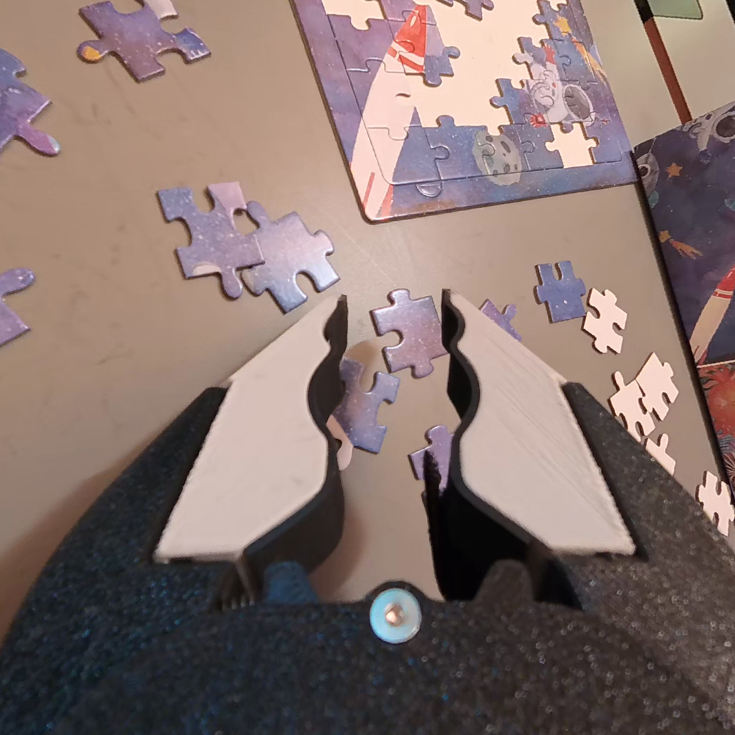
What distance is the board near (443, 183) from the camera at? Roughly is fine.
Roughly 20 centimeters.
What distance is the spot at (24, 167) from the camera at? Roughly is fine.
Roughly 13 centimeters.
What distance is the spot at (662, 135) from the camera at? Roughly is fine.
Roughly 25 centimeters.
